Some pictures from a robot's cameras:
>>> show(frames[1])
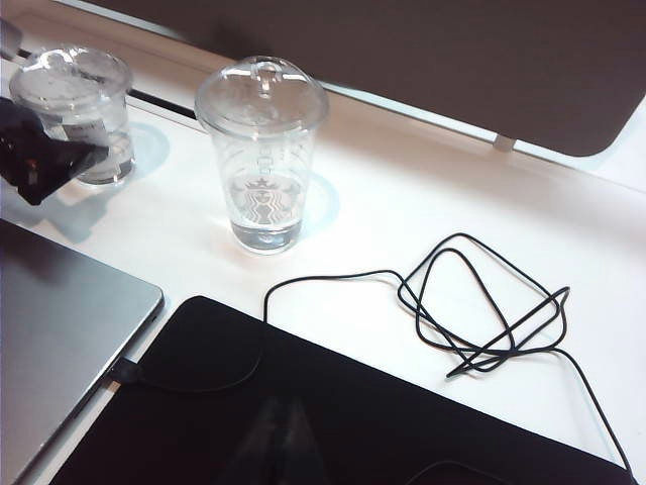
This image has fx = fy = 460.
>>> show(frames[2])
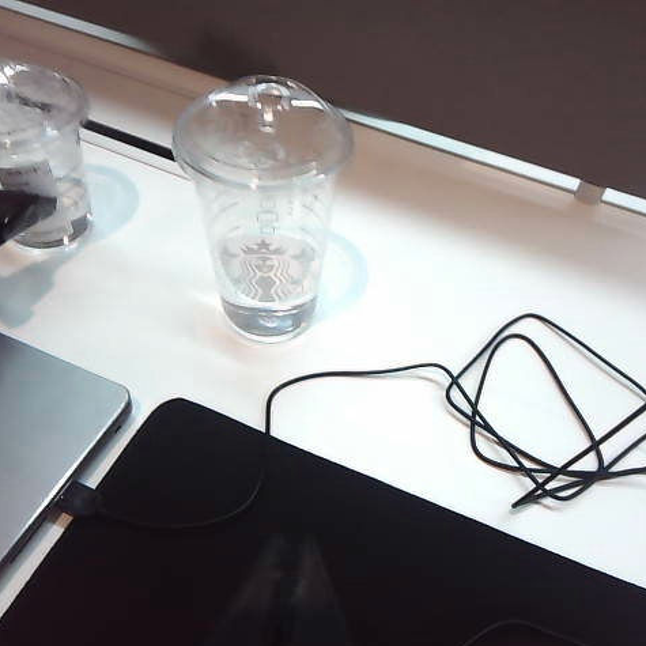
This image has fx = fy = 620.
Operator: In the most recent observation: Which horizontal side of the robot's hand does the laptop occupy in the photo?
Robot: Left.
